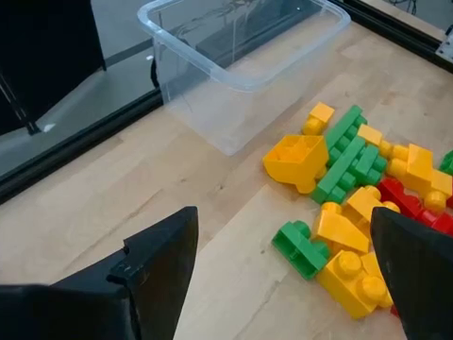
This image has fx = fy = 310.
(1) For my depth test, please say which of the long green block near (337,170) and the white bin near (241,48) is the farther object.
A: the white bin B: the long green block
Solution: A
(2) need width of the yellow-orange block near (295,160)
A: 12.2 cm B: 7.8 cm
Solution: B
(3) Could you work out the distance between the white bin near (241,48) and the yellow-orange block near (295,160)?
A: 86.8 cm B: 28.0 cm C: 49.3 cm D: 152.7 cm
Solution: B
